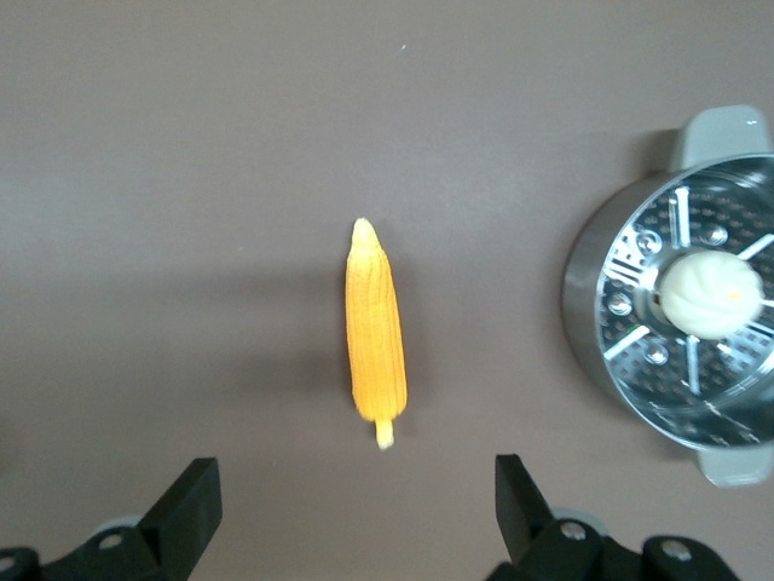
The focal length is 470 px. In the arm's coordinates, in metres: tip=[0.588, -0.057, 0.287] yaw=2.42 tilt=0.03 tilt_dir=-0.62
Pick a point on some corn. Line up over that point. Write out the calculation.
Corn: pixel (375, 341)
Going straight down, the gripper lands at: (383, 328)
Offset right in the picture ~ -0.007 m
Offset up in the picture ~ -0.012 m
Picture right, in the arm's axes = (cos(yaw), sin(yaw)) = (cos(2.42), sin(2.42)) = (-0.751, 0.661)
Picture up, in the arm's axes = (-sin(yaw), cos(yaw)) = (-0.661, -0.751)
Move = offset right * picture right + offset up * picture up = -0.007 * (-0.751, 0.661) + (-0.012) * (-0.661, -0.751) = (0.013, 0.004) m
Goal = tip + move = (0.588, -0.057) + (0.013, 0.004) = (0.601, -0.053) m
Length of the move = sqrt(0.013**2 + 0.004**2) = 0.014 m
Lined up before moving (within 0.02 m)? 0.014 < 0.02, so yes
